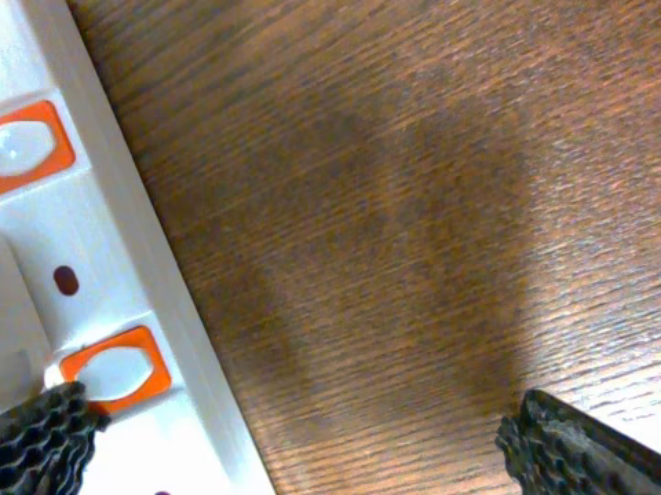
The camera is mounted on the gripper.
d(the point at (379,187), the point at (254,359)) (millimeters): 55
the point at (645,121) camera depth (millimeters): 95
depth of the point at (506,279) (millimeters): 104
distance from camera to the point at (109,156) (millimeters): 101
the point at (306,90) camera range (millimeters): 107
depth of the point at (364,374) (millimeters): 113
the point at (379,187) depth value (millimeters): 107
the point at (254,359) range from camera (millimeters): 118
